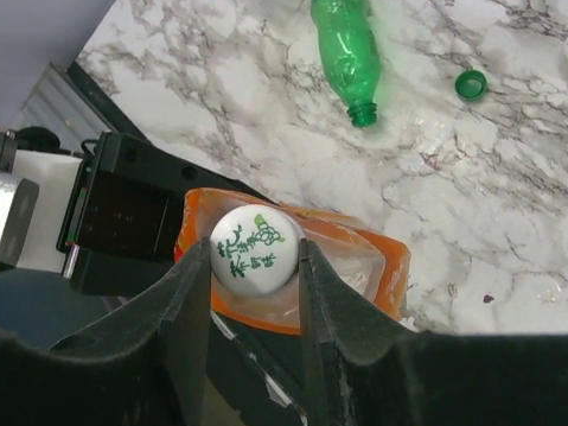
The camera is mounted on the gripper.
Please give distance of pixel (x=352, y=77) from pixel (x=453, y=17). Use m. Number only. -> 0.129
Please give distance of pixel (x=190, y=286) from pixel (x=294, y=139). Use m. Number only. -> 0.457
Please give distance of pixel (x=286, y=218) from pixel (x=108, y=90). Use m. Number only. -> 0.624
